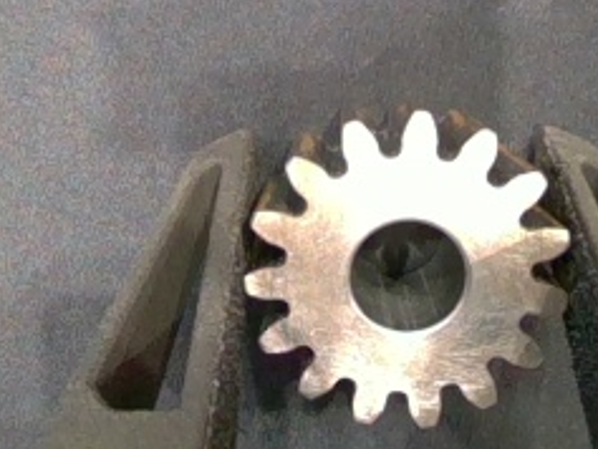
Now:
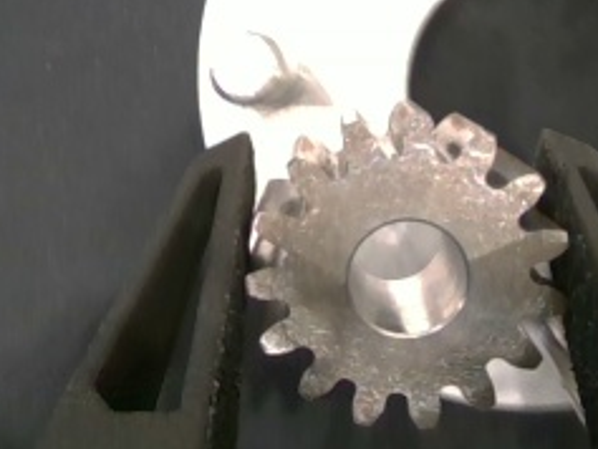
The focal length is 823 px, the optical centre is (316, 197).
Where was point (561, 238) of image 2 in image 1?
on the gripper
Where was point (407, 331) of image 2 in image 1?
moved
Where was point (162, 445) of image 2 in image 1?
on the gripper
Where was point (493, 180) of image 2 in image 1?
on the gripper
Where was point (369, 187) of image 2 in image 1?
moved
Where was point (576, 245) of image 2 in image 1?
on the gripper
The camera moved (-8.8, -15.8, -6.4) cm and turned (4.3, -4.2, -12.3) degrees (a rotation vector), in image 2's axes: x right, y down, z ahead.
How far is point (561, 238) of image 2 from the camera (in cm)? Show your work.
Same point in image 1: it moves with the camera, so can't triangulate
Depth ≈ 10.1 cm
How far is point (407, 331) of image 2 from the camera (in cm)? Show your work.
Same point in image 1: it moved, so can't triangulate
Depth ≈ 10.3 cm
